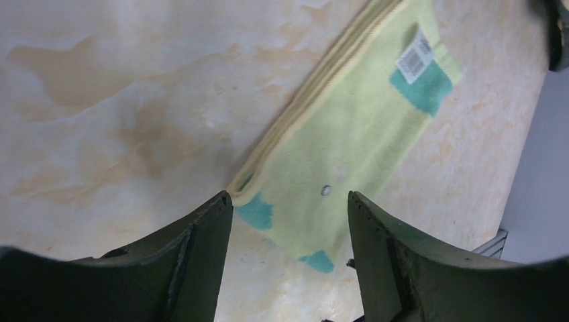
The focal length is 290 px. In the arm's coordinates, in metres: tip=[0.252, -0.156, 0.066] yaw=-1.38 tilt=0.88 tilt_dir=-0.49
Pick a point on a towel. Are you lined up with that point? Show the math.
Towel: pixel (337, 143)
Spot straight below the gripper: (242, 176)
Gap right in the image ≈ 0.080 m
Gap up in the image ≈ 0.014 m
Image right, in the arm's axes = (cos(yaw), sin(yaw)) = (cos(-1.38), sin(-1.38)) = (0.190, -0.982)
Image up, in the arm's axes = (-sin(yaw), cos(yaw)) = (0.982, 0.190)
Move = gap right × image right + gap up × image up = 0.080 × (0.190, -0.982) + 0.014 × (0.982, 0.190) = (0.029, -0.076) m
Goal = tip + move = (0.252, -0.156) + (0.029, -0.076) = (0.281, -0.232) m
Distance to move = √(0.029² + (-0.076)²) = 0.081 m
Lined up (within 0.02 m)? 0.081 ≥ 0.02, so no
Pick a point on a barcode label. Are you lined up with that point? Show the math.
Barcode label: pixel (413, 62)
Spot straight below the gripper: (242, 176)
Gap right in the image ≈ 0.162 m
Gap up in the image ≈ 0.080 m
Image right, in the arm's axes = (cos(yaw), sin(yaw)) = (cos(-1.38), sin(-1.38)) = (0.190, -0.982)
Image up, in the arm's axes = (-sin(yaw), cos(yaw)) = (0.982, 0.190)
Move = gap right × image right + gap up × image up = 0.162 × (0.190, -0.982) + 0.080 × (0.982, 0.190) = (0.109, -0.144) m
Goal = tip + move = (0.252, -0.156) + (0.109, -0.144) = (0.361, -0.300) m
Distance to move = √(0.109² + (-0.144)²) = 0.181 m
Lined up (within 0.02 m)? 0.181 ≥ 0.02, so no
